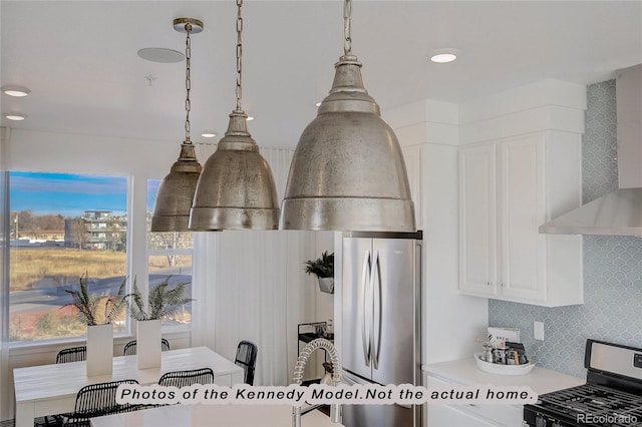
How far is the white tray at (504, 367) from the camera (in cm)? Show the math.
Endpoints: (474, 356), (534, 366)
Physical size ≈ 38.3 cm
Apparent size = √((534 - 474)² + (366 - 356)²) = 61 px
Focal length ≈ 490 px
Depth = focal length · physical size / apparent size = 490 · 38.3 / 61 = 307.7 cm
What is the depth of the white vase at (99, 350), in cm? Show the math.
Endpoints: (99, 324), (99, 376)
Physical size ≈ 37.0 cm
Apparent size = 376 - 324 = 52 px
Depth = focal length · physical size / apparent size = 490 · 37.0 / 52 = 348.7 cm
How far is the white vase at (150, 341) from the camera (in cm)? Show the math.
Endpoints: (149, 319), (149, 369)
Physical size ≈ 37.3 cm
Apparent size = 369 - 319 = 50 px
Depth = focal length · physical size / apparent size = 490 · 37.3 / 50 = 365.5 cm
